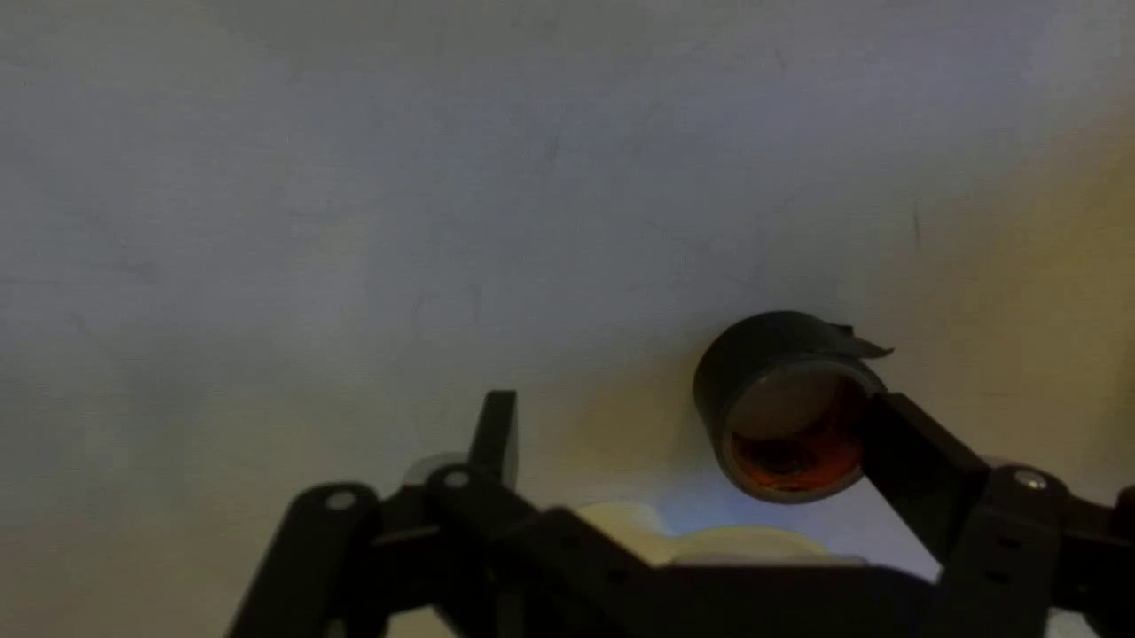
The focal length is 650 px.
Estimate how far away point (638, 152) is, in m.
0.167
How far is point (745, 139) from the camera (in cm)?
16.6
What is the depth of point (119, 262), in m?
0.176
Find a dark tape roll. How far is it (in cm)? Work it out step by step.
Pixel: (766, 386)
Endpoints: (758, 497), (808, 315)
Apparent span = sqrt((808 - 758)**2 + (497 - 315)**2) = 189 px
Physical span ~ 5.4 cm
Depth = focal length * physical span / apparent span = 650 * 5.4 / 189 = 18.6 cm
